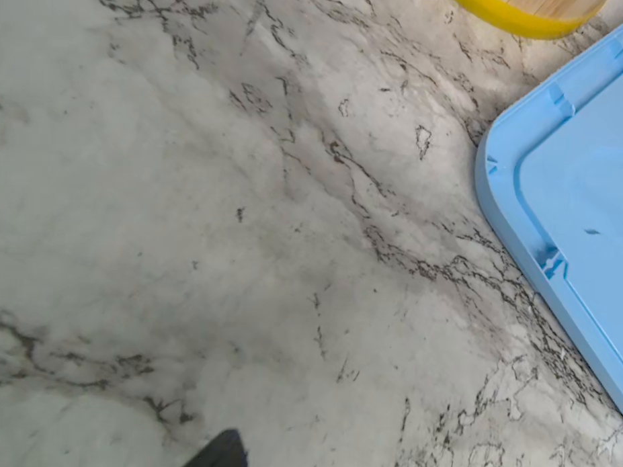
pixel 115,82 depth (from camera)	184 millimeters.
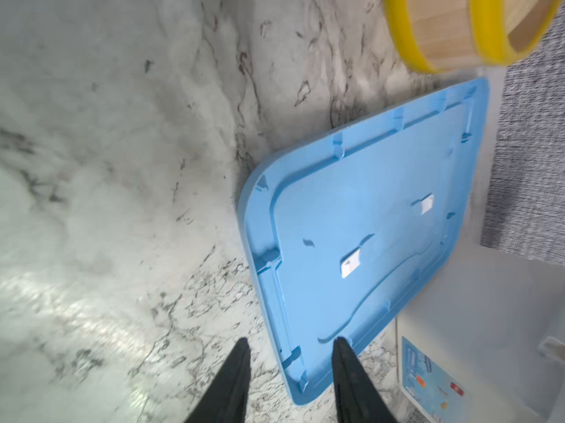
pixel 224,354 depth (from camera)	175 millimeters.
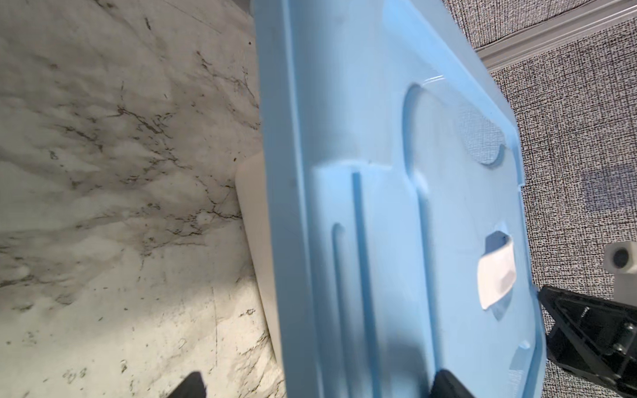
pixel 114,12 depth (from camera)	202 millimeters.
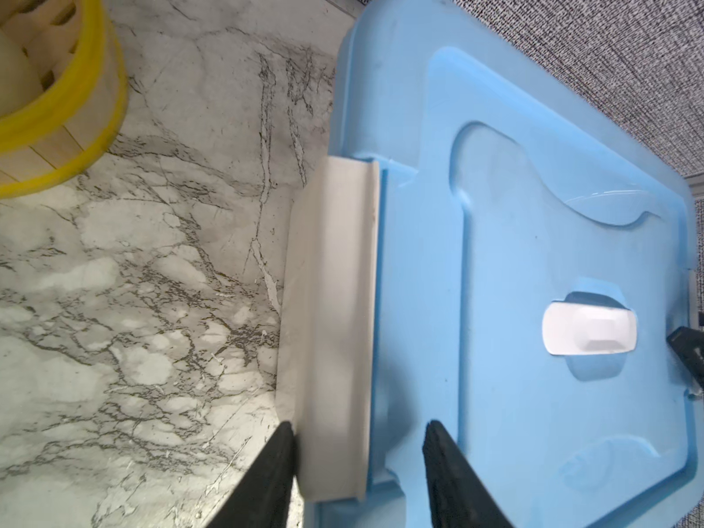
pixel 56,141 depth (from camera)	167 millimeters.
